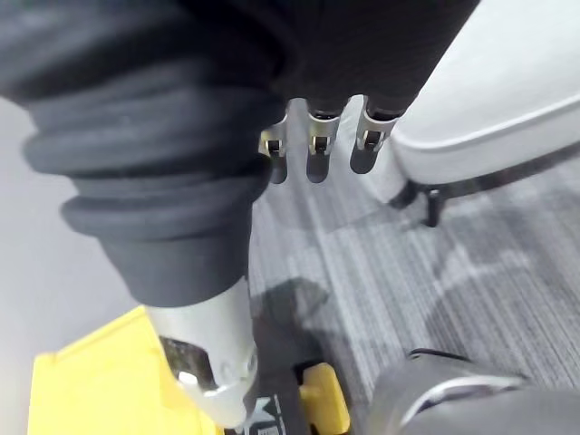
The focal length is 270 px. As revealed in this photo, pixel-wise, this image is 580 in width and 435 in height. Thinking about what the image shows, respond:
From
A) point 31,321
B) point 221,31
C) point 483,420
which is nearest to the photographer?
point 221,31

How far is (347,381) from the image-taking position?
562mm

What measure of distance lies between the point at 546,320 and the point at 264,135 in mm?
582

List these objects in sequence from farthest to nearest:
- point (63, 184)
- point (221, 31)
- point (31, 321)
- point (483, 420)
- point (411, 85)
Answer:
point (63, 184) > point (31, 321) > point (483, 420) > point (411, 85) > point (221, 31)

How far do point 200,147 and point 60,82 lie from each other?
2.1cm

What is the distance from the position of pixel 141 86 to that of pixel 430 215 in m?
0.615

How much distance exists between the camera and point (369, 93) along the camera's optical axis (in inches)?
3.34

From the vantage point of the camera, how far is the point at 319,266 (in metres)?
0.671

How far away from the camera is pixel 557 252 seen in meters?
0.464

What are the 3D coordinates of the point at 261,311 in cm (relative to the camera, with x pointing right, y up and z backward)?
(-5.6, -22.2, -71.3)

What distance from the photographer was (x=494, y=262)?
50.5cm

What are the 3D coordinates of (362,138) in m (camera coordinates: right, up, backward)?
(0.041, 0.045, -0.139)

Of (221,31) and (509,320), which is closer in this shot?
(221,31)

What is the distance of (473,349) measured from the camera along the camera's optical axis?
0.481 metres

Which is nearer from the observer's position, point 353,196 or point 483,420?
point 483,420

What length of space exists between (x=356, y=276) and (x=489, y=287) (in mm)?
243

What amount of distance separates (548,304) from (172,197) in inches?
24.71

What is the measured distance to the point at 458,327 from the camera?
0.501 metres

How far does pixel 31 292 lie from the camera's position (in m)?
0.476

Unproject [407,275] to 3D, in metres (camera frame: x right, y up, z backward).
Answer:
(0.259, -0.103, -0.569)

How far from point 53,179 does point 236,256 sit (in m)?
0.747

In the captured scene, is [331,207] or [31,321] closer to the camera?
[31,321]

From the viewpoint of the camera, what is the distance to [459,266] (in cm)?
52.9
